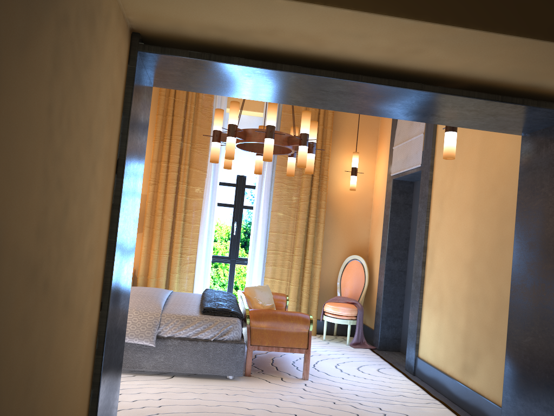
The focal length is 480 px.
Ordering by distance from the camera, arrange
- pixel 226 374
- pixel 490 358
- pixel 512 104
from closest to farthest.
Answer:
1. pixel 512 104
2. pixel 490 358
3. pixel 226 374

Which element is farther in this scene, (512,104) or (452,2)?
(512,104)

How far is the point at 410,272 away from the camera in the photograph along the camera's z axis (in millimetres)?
5971

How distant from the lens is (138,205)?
285 centimetres

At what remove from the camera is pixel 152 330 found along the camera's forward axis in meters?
4.00

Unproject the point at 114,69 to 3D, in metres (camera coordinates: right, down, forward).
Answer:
(-0.71, -0.65, 2.10)

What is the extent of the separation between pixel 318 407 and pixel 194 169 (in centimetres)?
373

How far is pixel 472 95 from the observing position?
2.57 meters

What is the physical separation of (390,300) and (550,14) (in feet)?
14.6

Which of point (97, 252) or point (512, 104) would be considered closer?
point (97, 252)

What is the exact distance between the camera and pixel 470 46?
216 cm

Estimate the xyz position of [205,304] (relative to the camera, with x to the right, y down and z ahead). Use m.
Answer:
(-0.65, 0.80, 4.41)

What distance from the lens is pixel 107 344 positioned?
2358mm

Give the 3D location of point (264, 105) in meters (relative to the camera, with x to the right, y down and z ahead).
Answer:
(-0.17, -1.55, 6.65)

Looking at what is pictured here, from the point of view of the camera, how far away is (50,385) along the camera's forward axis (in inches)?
64.6

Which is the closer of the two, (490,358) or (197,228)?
(490,358)

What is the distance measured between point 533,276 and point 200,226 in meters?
4.32

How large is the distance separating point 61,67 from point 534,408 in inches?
119

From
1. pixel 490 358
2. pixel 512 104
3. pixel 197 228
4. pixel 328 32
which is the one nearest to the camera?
pixel 328 32

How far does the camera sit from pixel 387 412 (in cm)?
371

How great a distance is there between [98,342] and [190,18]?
1.56 metres

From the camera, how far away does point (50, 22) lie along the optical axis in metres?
1.32

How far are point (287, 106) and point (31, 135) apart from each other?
5.58 m
